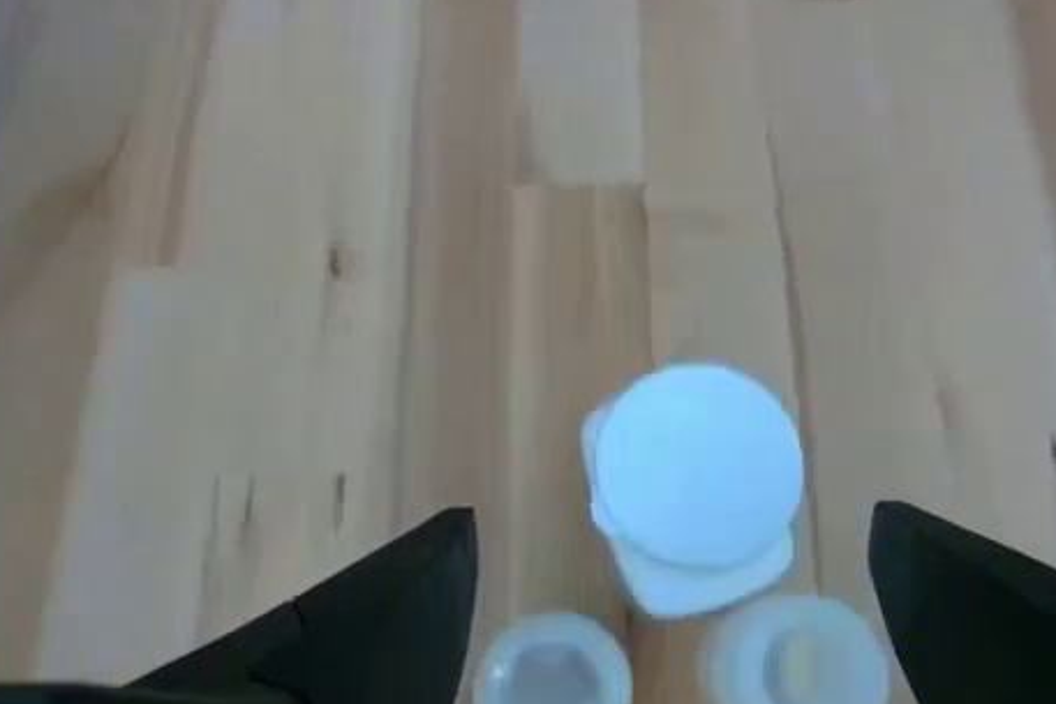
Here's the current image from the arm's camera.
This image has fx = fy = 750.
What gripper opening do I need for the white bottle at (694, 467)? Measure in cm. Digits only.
3.9

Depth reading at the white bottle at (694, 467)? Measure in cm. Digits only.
13.7

